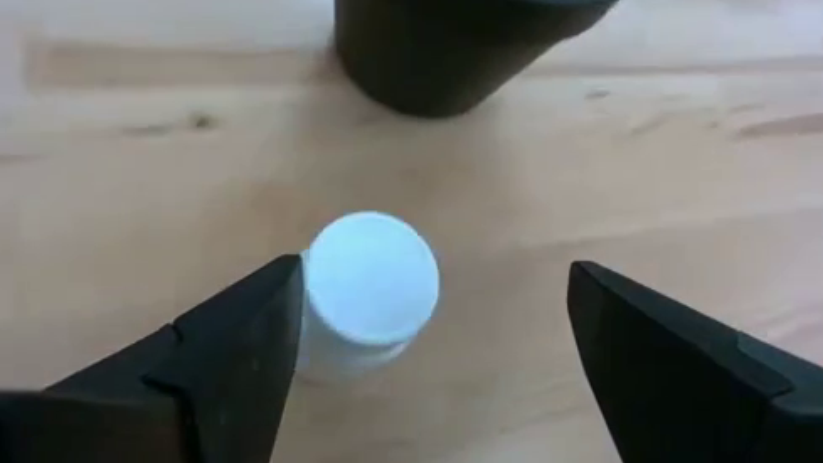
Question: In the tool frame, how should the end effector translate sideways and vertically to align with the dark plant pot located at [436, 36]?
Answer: 0.4 cm right, then 4.2 cm up

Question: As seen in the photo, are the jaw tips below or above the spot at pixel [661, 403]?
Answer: above

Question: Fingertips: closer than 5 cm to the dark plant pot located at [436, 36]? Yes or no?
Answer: no

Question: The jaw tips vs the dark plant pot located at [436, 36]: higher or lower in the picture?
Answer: lower

